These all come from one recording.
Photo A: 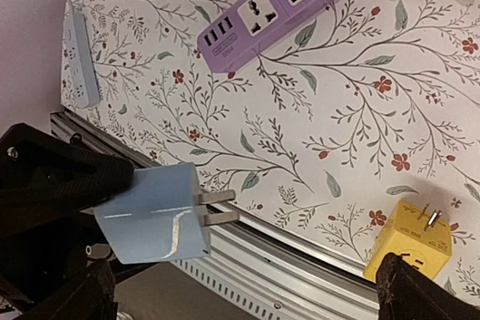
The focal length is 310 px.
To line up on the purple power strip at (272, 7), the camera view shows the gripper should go up.
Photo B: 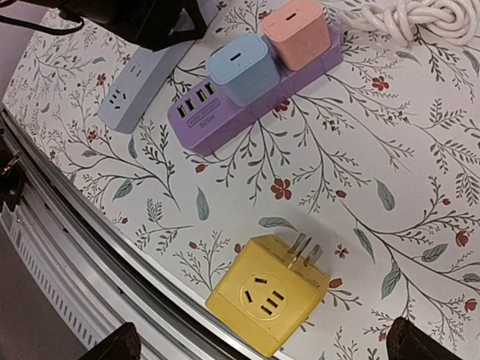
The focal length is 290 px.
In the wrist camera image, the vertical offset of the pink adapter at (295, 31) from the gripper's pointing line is 4 inches up.
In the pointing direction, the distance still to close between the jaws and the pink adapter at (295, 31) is 5 inches.
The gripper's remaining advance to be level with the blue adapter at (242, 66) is 5 inches.
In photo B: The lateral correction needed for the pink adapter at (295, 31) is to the right.
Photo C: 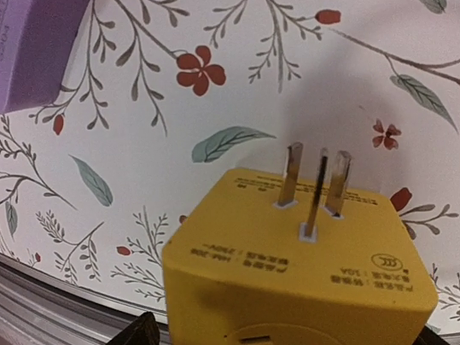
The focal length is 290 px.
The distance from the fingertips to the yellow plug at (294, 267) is 2 inches.
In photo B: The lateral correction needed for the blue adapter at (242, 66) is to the left.
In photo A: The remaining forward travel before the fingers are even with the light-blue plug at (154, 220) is 1 inch.
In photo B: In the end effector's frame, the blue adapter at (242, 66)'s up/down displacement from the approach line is 3 inches up.
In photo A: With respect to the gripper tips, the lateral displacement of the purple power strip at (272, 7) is 1 inch to the right.
